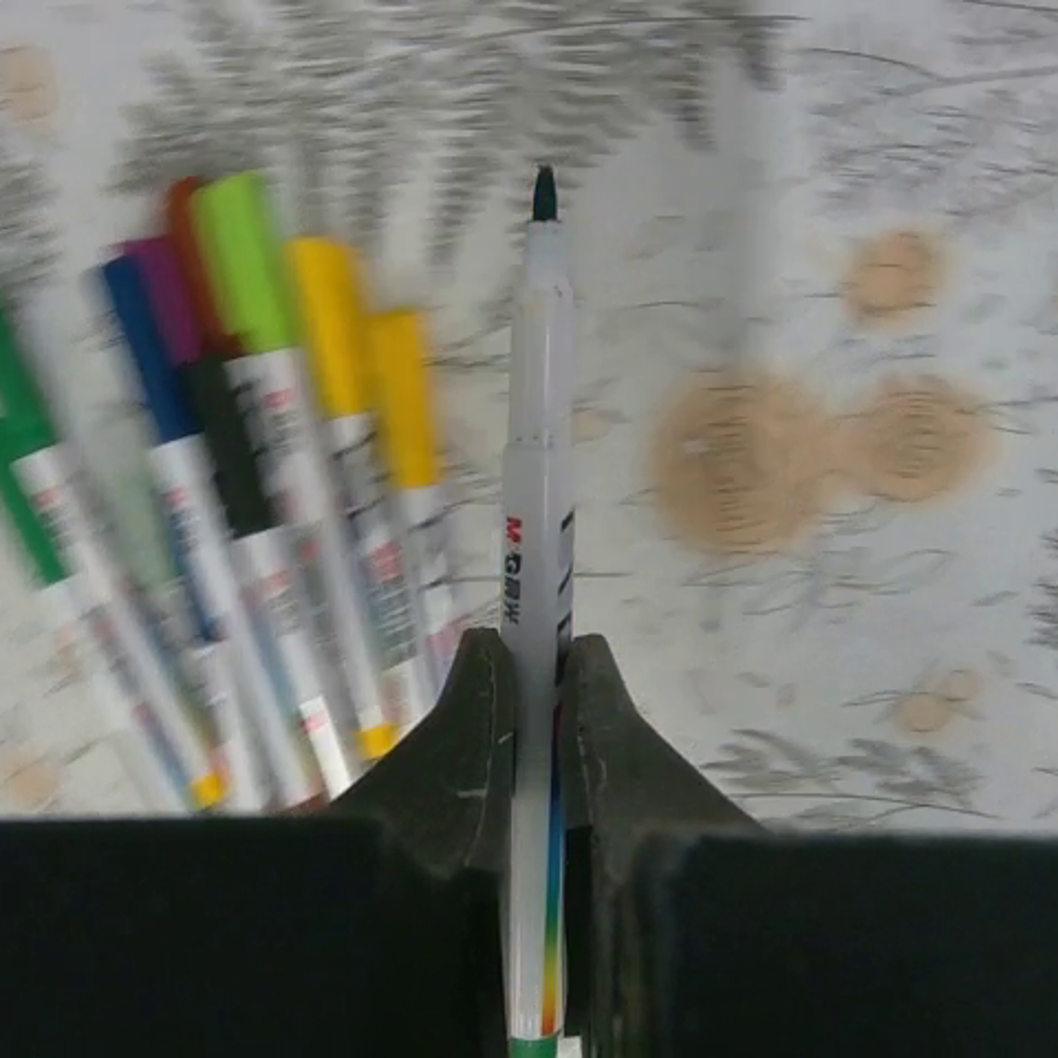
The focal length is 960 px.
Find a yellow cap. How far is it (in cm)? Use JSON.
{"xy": [400, 375], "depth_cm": 21.9}
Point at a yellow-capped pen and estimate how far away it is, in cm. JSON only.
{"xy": [329, 292], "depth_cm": 21.9}
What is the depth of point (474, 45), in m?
0.215
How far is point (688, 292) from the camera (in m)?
0.222
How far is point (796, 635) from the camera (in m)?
0.236
